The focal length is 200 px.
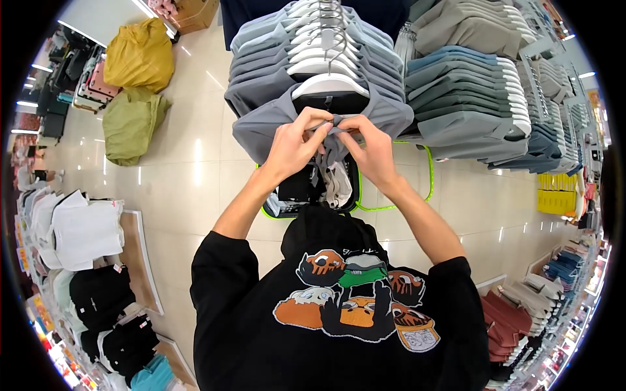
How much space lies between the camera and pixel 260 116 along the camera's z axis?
37.1 cm

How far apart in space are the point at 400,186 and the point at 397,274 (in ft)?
0.641

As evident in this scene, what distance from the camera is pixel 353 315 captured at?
0.235m

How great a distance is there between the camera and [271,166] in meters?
0.334

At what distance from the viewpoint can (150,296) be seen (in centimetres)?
148.5

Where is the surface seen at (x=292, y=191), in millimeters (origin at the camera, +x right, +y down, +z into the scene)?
(-102, -19, 1115)

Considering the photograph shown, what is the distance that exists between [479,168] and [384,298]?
2030 millimetres

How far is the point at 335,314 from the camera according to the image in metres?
0.245

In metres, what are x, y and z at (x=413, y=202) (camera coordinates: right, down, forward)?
(0.188, 0.014, 0.333)

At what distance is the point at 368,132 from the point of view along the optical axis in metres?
0.295

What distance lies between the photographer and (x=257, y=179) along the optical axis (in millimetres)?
344

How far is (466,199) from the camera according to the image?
1.585 m

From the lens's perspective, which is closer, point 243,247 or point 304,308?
point 304,308

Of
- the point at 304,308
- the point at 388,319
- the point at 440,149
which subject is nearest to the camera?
the point at 388,319

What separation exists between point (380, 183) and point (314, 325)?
0.831 feet

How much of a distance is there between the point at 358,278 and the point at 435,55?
0.688 metres

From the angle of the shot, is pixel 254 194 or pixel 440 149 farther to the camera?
pixel 440 149

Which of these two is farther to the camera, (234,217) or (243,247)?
(243,247)

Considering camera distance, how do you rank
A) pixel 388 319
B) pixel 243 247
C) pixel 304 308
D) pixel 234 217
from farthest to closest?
pixel 243 247
pixel 234 217
pixel 304 308
pixel 388 319

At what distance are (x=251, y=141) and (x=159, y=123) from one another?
1.505 m

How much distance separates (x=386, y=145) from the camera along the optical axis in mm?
308

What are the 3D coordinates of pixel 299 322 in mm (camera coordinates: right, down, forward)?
(-16, 176, 238)

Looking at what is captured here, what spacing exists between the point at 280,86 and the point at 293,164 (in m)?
0.162
